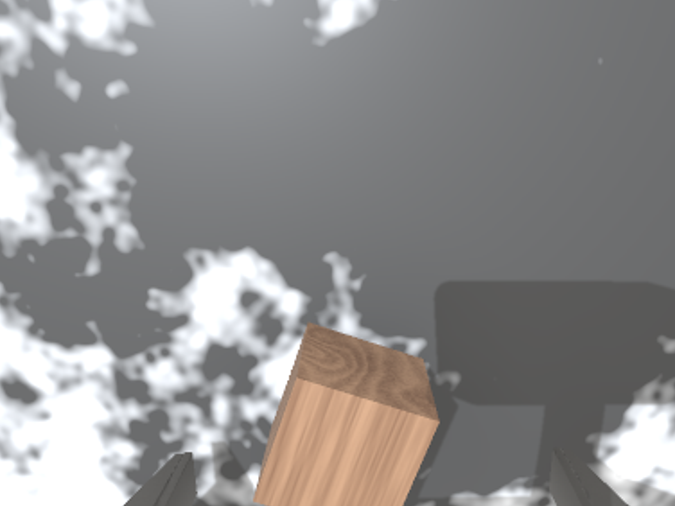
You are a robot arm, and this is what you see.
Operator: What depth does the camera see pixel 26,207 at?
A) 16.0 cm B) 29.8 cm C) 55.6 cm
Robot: A) 16.0 cm
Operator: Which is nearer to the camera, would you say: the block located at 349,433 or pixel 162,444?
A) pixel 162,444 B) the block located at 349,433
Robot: B) the block located at 349,433
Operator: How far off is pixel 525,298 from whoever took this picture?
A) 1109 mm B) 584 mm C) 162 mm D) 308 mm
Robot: C) 162 mm
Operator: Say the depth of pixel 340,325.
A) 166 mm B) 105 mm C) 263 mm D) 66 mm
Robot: A) 166 mm
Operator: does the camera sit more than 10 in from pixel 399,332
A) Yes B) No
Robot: B) No
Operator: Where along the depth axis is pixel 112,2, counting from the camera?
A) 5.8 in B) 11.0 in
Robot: A) 5.8 in
